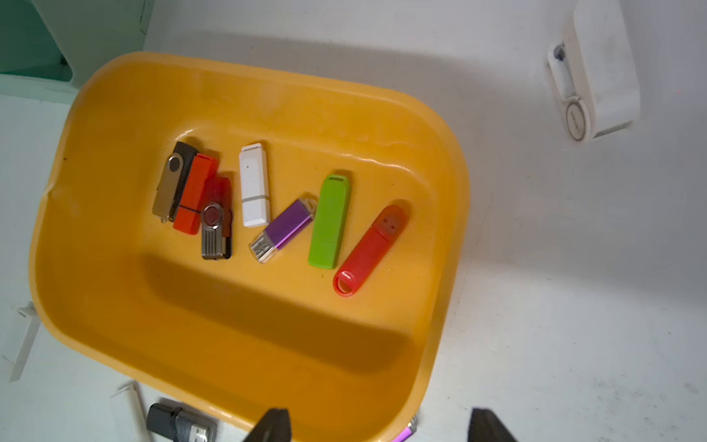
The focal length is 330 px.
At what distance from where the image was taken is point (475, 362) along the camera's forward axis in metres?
0.188

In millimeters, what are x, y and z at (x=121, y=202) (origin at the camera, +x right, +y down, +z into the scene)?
(-174, -12, 257)

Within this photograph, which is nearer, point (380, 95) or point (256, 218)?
point (380, 95)

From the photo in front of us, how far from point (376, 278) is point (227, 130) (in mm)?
151

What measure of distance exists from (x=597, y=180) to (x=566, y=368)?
4.00 inches

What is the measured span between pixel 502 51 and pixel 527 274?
13.0 cm

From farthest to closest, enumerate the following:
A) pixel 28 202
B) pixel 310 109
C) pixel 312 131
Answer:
pixel 28 202 > pixel 312 131 > pixel 310 109

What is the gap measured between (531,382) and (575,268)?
0.216 feet

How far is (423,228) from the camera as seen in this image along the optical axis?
20.5 centimetres

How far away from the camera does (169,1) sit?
286 millimetres

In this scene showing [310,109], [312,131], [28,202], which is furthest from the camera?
[28,202]

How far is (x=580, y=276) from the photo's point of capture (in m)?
0.180

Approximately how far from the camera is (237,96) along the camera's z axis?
20.6 centimetres

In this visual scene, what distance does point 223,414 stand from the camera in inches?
6.14

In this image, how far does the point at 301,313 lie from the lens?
8.62 inches

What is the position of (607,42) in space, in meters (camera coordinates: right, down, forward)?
(0.127, -0.083, 0.162)

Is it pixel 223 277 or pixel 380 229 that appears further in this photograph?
pixel 223 277

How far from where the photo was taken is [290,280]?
0.736 ft

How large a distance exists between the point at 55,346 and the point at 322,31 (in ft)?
1.023

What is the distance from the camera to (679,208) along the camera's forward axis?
0.172 m

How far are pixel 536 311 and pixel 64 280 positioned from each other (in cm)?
29.2

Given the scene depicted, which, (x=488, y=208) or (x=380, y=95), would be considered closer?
(x=380, y=95)

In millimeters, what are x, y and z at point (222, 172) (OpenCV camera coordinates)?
(-95, -33, 249)
